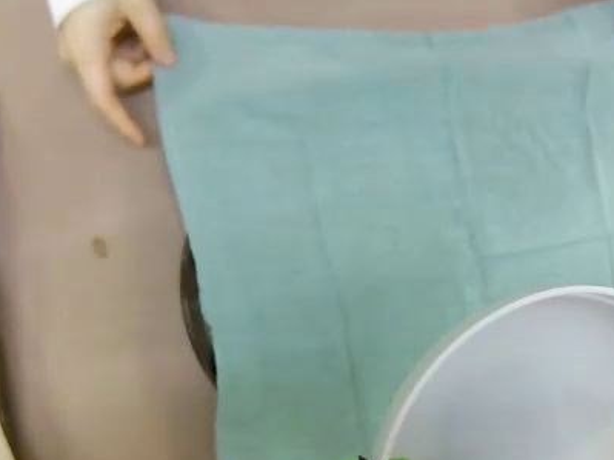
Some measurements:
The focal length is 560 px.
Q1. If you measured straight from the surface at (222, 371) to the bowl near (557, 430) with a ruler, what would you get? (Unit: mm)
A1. 257 millimeters

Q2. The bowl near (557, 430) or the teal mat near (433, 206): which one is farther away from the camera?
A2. the teal mat

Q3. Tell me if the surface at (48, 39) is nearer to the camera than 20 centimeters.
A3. no

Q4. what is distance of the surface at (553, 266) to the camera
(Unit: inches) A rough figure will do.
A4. 15 inches

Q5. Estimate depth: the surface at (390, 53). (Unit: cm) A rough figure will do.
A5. 41 centimeters

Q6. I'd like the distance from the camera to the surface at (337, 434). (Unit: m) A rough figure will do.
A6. 0.37 meters

